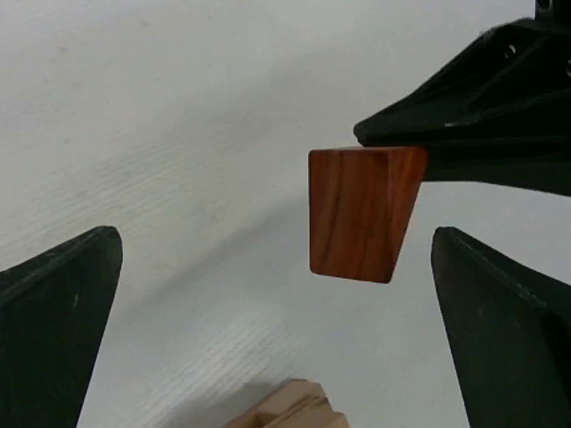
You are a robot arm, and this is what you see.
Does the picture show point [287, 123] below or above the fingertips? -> above
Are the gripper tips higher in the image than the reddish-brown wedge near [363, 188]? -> no
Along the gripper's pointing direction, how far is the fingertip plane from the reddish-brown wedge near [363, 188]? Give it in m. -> 0.028m
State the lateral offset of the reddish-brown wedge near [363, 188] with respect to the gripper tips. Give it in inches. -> 1.1in to the right
